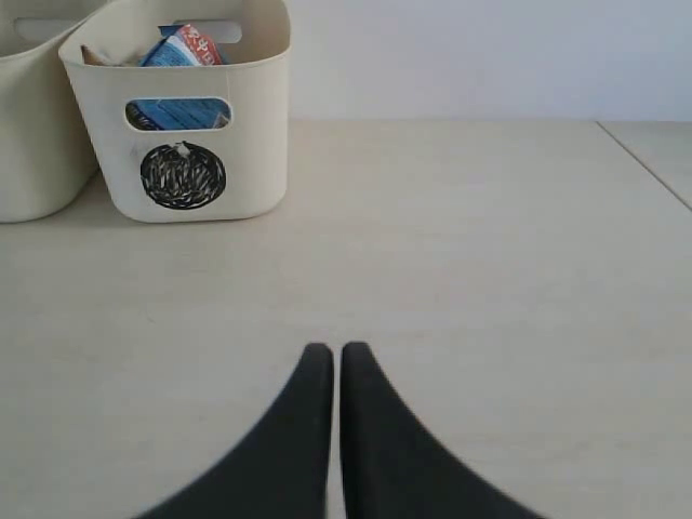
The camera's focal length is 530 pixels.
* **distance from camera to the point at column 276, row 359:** 347 millimeters
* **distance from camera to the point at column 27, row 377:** 333 millimeters
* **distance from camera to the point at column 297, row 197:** 515 millimeters
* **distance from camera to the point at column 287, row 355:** 350 millimeters
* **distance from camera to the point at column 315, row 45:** 608 millimeters
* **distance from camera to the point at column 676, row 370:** 346 millimeters
